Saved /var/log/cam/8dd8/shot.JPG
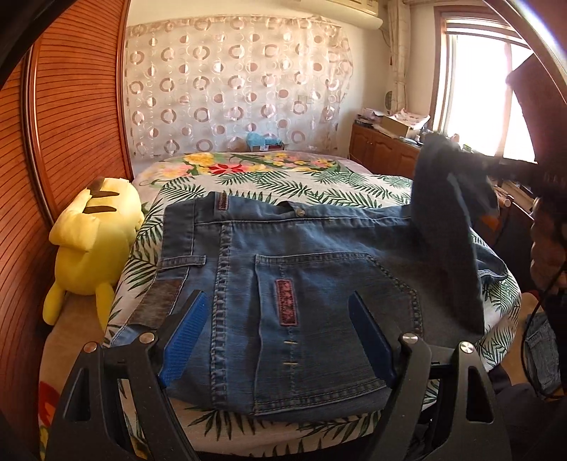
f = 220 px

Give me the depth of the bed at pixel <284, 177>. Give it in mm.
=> 451mm
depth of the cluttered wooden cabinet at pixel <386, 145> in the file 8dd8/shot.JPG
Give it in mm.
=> 1659mm
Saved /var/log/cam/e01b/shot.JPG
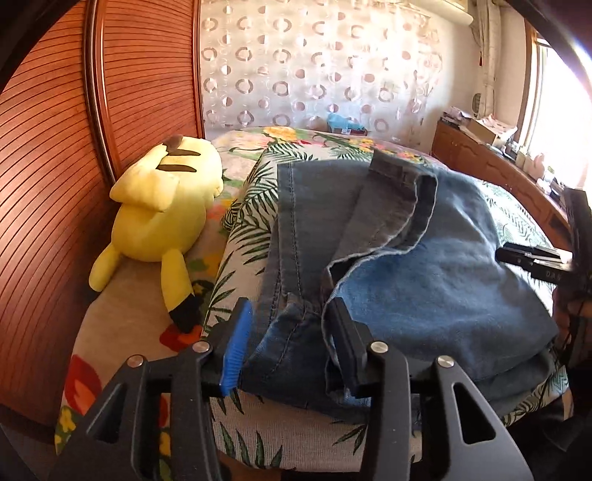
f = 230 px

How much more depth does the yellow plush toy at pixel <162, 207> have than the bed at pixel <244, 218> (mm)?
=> 115mm
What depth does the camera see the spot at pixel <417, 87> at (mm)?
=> 1450mm
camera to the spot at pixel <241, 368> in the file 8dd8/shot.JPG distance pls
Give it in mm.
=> 138mm
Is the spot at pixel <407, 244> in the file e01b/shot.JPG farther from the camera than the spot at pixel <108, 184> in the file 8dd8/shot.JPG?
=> no
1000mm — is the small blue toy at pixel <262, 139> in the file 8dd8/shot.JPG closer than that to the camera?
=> no
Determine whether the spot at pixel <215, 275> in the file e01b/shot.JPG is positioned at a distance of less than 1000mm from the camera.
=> yes
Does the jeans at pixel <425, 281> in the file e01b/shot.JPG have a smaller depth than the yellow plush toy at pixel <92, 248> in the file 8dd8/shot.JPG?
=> yes
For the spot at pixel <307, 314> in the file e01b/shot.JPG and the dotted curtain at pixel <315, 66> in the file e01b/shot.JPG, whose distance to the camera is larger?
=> the dotted curtain at pixel <315, 66> in the file e01b/shot.JPG
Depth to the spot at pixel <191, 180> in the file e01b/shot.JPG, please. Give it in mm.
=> 467mm
